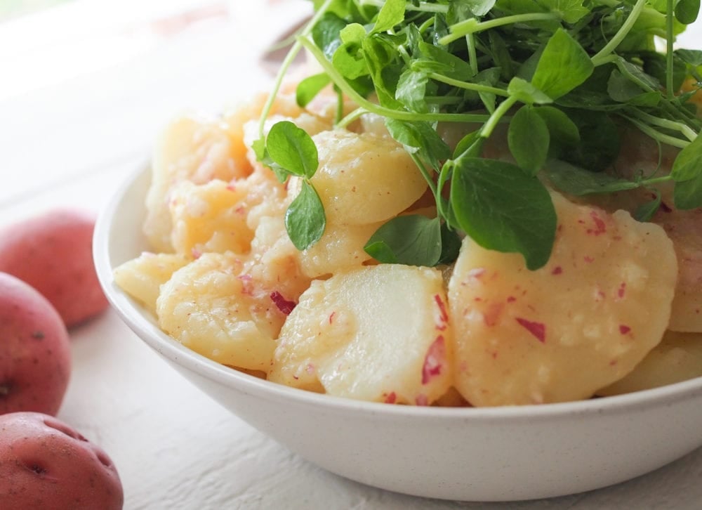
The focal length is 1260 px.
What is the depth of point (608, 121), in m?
0.298
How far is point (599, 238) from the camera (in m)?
0.274
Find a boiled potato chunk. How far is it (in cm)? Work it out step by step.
Position in the image: (560, 310)
Endpoints: (457, 367), (674, 251)
Apparent size = sqrt((674 - 457)**2 + (367 - 251)**2) = 246 px
Real size ~ 5.2 cm
Distance from the camera = focal length * real size / apparent size = 1260 * 5.2 / 246 = 26.6 cm
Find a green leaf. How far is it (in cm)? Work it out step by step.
Position in the image: (504, 209)
Endpoints: (455, 167), (550, 250)
Apparent size = sqrt((550 - 455)**2 + (250 - 167)**2) = 126 px
Real size ~ 2.7 cm
Distance from the camera = focal length * real size / apparent size = 1260 * 2.7 / 126 = 27.0 cm
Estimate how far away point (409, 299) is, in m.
0.278
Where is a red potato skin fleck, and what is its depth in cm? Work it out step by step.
Position in the image: (434, 360)
Endpoints: (425, 383), (442, 335)
Apparent size = sqrt((442 - 425)**2 + (383 - 335)**2) = 51 px
Real size ~ 1.1 cm
Distance from the camera = focal length * real size / apparent size = 1260 * 1.1 / 51 = 27.2 cm
